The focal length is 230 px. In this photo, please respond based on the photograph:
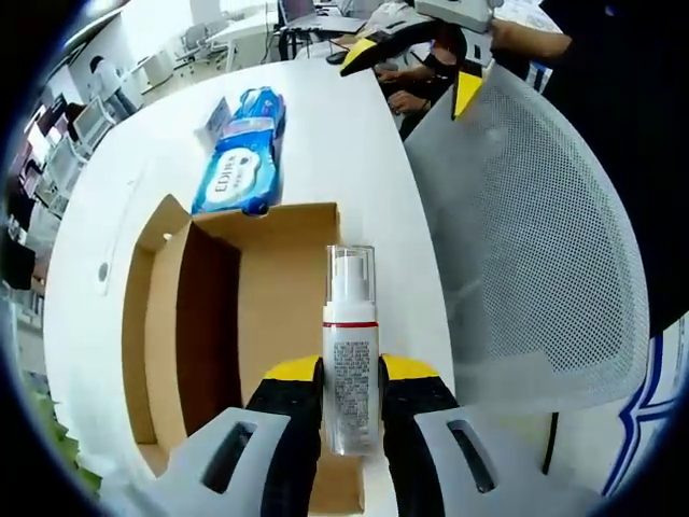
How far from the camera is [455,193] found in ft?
0.967

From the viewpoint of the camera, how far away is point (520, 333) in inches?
7.29

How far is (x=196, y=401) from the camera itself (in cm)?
14.4

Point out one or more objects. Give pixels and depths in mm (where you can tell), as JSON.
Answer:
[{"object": "red band", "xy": [351, 324]}, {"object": "round white bench", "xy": [140, 162]}, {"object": "brown cardboard shoe box", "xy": [253, 312], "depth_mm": 243}]

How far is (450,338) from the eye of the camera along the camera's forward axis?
27.4cm

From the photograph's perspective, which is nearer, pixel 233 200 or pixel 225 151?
pixel 233 200

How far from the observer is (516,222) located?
219mm

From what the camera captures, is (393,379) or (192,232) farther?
(192,232)

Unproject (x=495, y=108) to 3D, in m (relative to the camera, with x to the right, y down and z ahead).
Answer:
(0.192, -0.199, 0.211)

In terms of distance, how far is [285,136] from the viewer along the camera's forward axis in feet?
1.172

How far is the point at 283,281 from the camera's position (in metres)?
0.258

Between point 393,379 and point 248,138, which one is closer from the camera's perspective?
point 393,379

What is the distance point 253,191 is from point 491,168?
1.033 ft

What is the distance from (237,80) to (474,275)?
775 mm

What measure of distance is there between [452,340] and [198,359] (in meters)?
0.302

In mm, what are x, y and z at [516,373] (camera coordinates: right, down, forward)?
(174, 123, 172)

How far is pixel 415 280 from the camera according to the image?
275 millimetres

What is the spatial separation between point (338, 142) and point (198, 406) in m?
0.416
